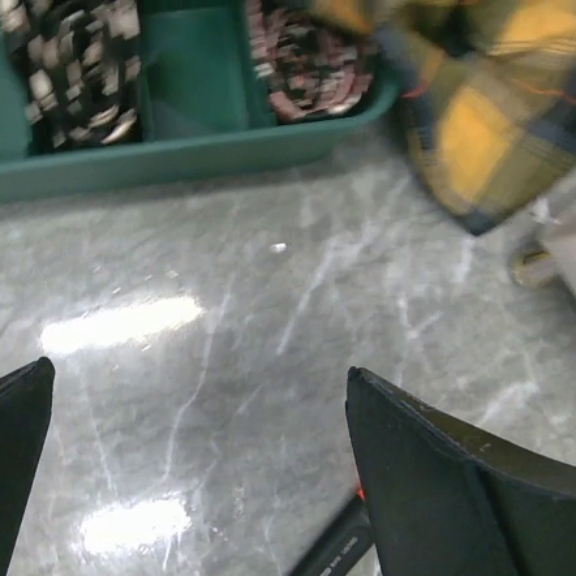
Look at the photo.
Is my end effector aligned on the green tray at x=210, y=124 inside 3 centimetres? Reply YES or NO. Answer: NO.
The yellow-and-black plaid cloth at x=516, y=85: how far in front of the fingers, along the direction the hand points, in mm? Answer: 206
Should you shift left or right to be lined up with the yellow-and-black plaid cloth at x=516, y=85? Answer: right
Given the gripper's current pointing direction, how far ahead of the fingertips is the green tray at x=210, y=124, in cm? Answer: 21.5
